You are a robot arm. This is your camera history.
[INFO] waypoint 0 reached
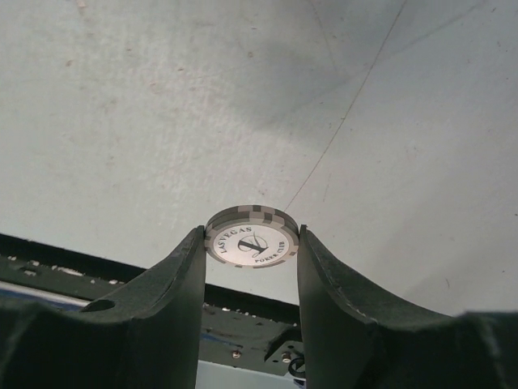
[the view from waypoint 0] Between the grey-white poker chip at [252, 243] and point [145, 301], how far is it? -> 7.3cm
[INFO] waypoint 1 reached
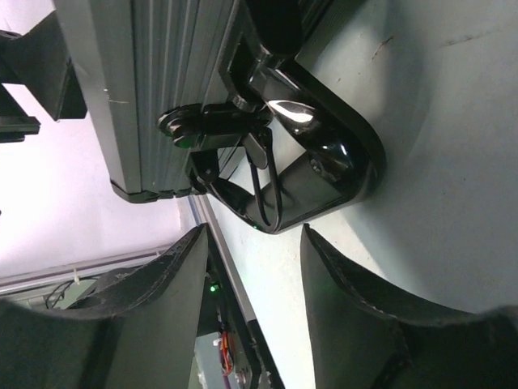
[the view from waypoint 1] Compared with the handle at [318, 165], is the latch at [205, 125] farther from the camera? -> yes
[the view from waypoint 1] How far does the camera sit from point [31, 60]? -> 24.1cm
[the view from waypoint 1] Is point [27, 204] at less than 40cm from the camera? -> no
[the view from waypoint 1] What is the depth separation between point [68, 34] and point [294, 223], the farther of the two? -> 6.6cm
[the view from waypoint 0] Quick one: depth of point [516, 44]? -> 14.8cm
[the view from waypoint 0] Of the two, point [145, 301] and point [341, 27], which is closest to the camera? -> point [145, 301]
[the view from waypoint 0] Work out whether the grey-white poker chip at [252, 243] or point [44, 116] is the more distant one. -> point [44, 116]
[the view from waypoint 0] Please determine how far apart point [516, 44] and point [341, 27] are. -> 7.5cm
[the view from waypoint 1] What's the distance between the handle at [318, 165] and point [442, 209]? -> 4.1cm
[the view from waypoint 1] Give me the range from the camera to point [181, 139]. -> 15.6cm
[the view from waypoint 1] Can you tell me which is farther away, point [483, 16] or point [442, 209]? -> point [442, 209]
